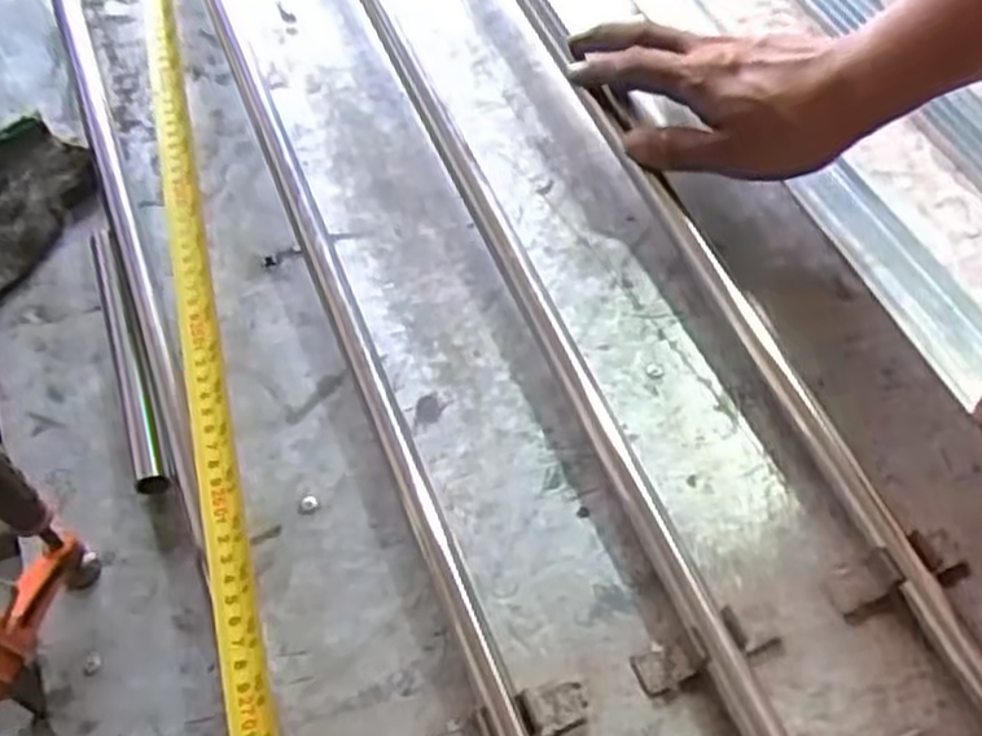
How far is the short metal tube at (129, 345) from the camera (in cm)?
55.2
